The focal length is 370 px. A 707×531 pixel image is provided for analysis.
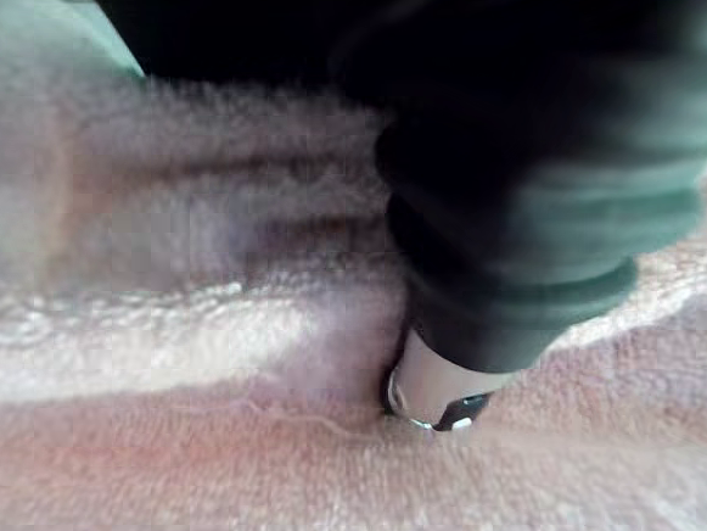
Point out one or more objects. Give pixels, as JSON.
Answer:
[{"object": "cloth", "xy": [201, 442]}]

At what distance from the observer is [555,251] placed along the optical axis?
61 millimetres

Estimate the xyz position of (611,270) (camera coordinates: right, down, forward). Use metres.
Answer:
(0.050, 0.001, 0.072)

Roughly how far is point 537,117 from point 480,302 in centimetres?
3.3

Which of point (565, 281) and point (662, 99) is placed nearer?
point (662, 99)

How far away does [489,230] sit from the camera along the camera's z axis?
0.062 metres

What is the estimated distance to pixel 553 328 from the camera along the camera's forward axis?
7.5 cm

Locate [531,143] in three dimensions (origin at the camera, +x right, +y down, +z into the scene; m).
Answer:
(0.029, -0.020, 0.060)

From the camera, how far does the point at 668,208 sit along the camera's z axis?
0.188 feet

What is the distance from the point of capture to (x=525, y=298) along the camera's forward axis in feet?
0.234

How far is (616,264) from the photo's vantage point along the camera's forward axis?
6.9 cm

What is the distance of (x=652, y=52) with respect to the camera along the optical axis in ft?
0.154

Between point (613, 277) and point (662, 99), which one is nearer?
point (662, 99)

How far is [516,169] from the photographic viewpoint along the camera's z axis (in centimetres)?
6.1
